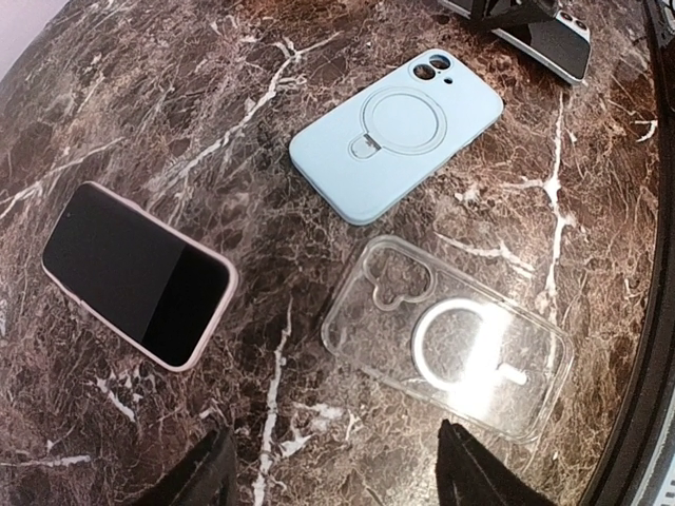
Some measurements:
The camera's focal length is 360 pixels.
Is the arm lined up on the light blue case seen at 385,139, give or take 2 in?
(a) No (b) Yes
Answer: a
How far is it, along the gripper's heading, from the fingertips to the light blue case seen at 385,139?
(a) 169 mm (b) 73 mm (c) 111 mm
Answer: a
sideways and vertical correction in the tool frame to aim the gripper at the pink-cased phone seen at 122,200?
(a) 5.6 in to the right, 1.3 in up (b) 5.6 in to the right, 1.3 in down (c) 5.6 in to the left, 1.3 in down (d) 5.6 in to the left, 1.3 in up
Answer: d
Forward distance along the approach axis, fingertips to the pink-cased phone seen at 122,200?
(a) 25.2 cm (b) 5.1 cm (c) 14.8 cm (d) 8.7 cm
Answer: c
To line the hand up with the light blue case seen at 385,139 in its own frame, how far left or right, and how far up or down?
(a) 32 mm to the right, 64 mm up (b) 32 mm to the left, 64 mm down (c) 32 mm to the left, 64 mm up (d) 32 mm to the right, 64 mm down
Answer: a
